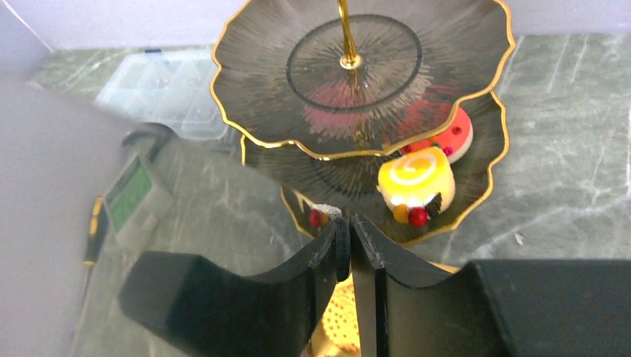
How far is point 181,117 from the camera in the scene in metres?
0.375

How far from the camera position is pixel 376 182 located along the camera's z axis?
303 millimetres

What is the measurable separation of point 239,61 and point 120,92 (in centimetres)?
27.0

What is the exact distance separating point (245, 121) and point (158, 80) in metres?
0.282

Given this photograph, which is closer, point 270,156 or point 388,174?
point 388,174

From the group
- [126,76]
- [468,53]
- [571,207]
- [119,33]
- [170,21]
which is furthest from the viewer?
[119,33]

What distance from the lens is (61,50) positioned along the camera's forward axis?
1.968 feet

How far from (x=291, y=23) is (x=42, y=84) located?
53.9cm

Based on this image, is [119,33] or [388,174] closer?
[388,174]

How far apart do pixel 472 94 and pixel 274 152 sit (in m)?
0.207

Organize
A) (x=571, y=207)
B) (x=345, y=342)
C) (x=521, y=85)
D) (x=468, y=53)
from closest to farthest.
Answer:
(x=468, y=53)
(x=345, y=342)
(x=571, y=207)
(x=521, y=85)

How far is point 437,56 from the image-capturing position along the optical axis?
0.219 meters

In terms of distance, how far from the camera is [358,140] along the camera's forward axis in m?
0.184

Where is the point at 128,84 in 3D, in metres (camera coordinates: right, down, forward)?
(-0.257, -0.123, 0.426)

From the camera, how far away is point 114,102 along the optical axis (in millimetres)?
414

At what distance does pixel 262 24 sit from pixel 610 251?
32.7 cm

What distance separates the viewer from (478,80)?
0.184 metres

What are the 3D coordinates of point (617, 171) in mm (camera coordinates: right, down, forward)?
(255, -5, 275)

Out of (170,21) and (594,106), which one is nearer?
(594,106)

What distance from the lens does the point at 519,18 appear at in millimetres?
363

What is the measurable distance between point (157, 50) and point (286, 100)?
1.064ft

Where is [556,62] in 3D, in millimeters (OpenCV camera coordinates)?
(255, -124, 345)

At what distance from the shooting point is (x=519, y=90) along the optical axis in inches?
13.32
